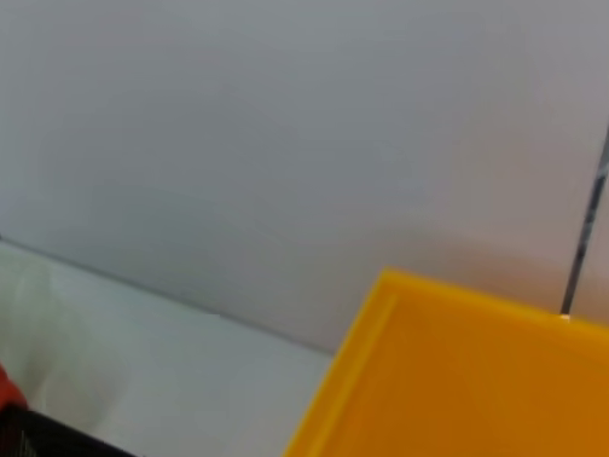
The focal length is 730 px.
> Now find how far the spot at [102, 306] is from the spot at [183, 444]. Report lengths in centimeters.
They're about 12.7 cm apart.
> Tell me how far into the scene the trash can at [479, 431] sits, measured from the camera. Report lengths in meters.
Close to 0.372 m.
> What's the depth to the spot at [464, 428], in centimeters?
I'd estimate 37.6 cm.
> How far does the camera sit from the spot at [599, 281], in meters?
Roughly 0.334 m from the viewpoint.
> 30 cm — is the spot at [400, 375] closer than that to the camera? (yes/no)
No
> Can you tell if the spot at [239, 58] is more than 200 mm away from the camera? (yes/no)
Yes
